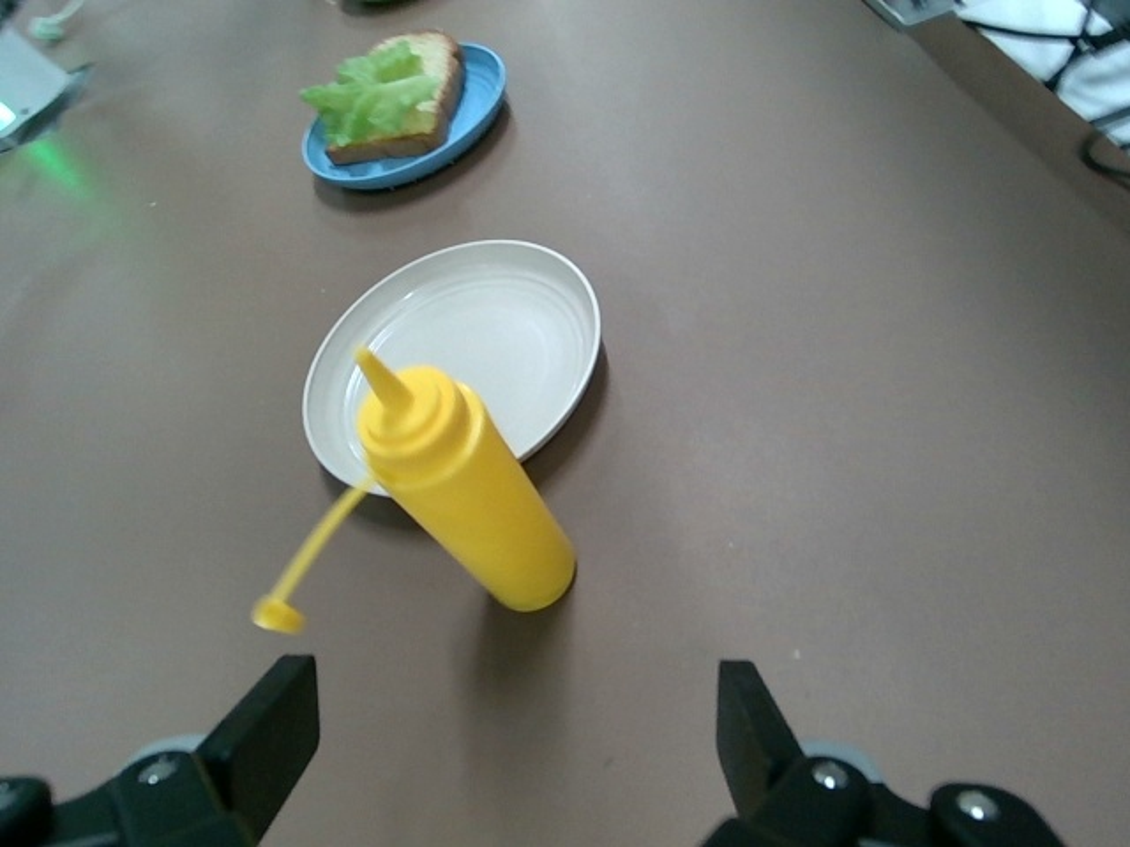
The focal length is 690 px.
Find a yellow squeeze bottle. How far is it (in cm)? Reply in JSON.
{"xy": [436, 450], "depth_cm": 22.5}
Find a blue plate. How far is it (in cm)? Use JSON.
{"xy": [484, 71], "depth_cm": 62.5}
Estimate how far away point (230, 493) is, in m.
0.447
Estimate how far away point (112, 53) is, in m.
0.994
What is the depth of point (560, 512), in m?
0.369
